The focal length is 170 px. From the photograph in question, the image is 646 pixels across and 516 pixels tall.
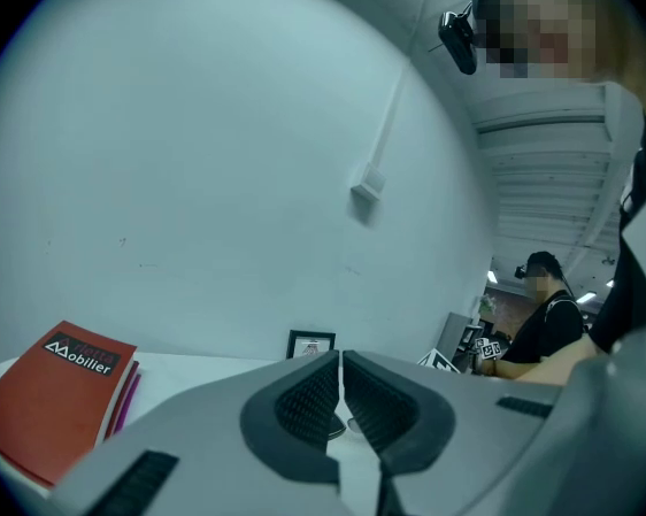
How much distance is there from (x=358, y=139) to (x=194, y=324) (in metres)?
0.678

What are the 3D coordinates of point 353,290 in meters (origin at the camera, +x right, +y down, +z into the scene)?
(0.098, 0.104, 0.545)

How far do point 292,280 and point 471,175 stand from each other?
1409 millimetres

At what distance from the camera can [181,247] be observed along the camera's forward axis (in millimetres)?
320

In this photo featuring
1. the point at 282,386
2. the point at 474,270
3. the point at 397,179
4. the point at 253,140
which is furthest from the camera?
the point at 474,270

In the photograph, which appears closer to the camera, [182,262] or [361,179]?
[182,262]

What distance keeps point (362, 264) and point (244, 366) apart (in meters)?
0.451

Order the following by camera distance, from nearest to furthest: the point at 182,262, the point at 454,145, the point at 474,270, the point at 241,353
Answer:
the point at 182,262
the point at 241,353
the point at 454,145
the point at 474,270

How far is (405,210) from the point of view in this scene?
616 mm

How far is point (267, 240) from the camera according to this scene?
0.407m

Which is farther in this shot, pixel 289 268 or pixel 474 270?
pixel 474 270

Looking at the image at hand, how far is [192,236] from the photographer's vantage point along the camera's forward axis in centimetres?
33.0

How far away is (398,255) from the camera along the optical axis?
62.8 cm

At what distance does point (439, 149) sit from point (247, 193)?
36.25 inches

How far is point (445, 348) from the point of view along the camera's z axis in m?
0.908

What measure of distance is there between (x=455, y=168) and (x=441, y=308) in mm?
856

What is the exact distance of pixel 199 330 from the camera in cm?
34.8

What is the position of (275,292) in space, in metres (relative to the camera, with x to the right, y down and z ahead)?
(-0.122, 0.087, 0.430)

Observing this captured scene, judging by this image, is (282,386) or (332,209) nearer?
(282,386)

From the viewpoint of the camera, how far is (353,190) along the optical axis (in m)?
0.492

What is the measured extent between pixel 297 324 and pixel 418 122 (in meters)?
0.957

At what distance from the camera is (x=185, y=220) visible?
1.045 feet

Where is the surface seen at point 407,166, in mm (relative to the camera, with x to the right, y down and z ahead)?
(324, -366, 594)
